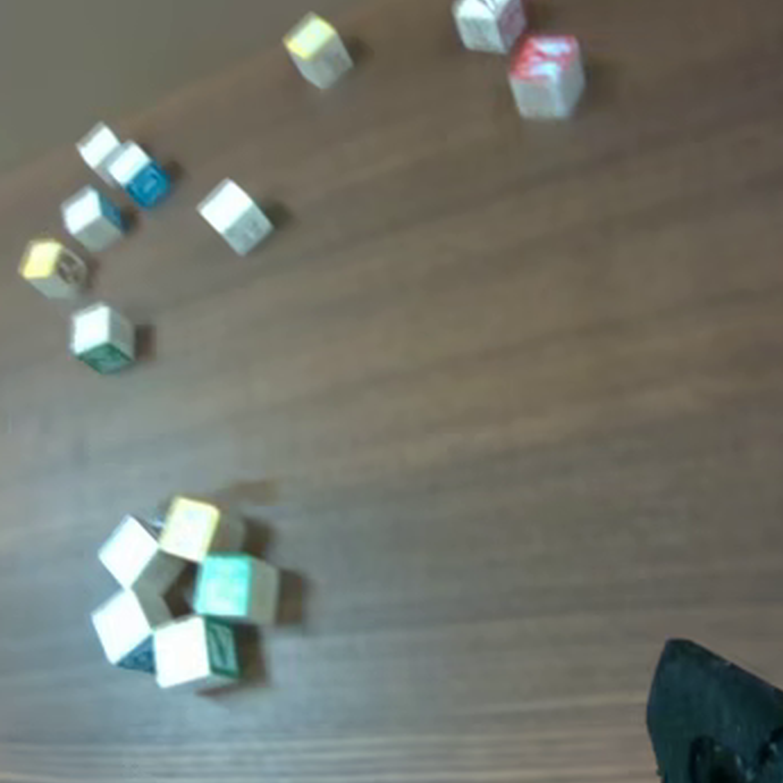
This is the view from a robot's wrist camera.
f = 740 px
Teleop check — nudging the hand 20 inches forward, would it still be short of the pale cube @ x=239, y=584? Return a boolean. false
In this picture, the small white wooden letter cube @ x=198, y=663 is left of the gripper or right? My answer: left.
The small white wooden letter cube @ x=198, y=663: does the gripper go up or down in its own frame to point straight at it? Move down.
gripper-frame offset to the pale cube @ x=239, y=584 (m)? Move the gripper 0.029 metres left, 0.162 metres down and 0.224 metres forward.
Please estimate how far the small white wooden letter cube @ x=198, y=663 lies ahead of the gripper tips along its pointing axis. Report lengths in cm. I'd say 20.2 centimetres.
